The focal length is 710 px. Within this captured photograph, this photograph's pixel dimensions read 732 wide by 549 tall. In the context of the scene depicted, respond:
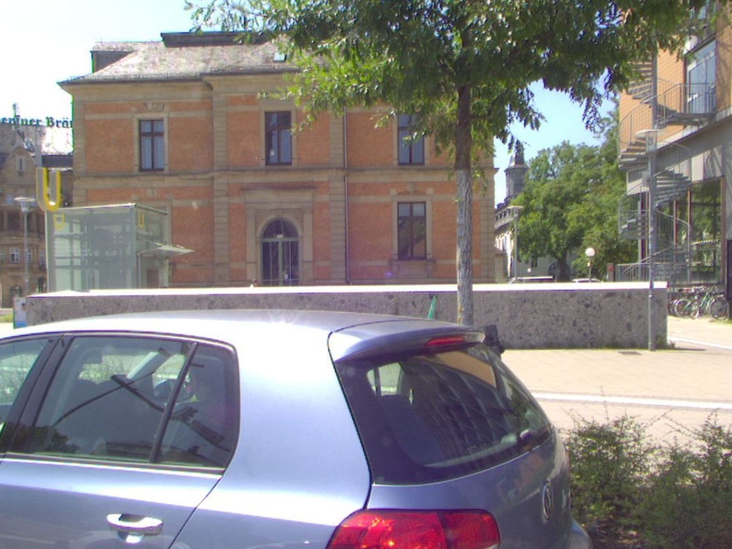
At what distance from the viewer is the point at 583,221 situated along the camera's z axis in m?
69.5

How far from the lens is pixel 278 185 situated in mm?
32691

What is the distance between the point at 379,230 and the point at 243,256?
21.1ft

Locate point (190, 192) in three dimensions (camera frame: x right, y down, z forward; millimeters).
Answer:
(-8394, -3740, 33413)

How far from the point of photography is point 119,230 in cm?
2427

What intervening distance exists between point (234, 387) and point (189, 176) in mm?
31648

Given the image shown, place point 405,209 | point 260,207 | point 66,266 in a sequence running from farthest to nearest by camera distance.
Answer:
point 405,209
point 260,207
point 66,266

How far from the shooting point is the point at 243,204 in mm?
32698

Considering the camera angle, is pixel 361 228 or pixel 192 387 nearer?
pixel 192 387

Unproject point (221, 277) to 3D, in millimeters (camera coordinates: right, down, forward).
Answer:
(-6776, 113, 32530)

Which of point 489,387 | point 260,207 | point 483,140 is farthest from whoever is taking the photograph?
point 260,207

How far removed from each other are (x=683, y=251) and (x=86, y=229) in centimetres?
2416

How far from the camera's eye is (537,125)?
5684 millimetres

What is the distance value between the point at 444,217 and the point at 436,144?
28712 mm

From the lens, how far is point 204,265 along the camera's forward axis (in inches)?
1313

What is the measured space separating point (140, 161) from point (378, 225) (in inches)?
463

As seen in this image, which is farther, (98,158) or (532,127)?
(98,158)

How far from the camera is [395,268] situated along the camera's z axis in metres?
33.2

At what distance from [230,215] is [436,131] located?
92.3ft

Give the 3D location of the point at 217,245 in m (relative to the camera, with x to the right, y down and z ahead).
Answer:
(-6.96, -1.30, 32.58)

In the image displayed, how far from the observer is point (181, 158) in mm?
33474

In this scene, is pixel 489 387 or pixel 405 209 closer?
pixel 489 387

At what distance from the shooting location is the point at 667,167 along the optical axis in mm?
34513
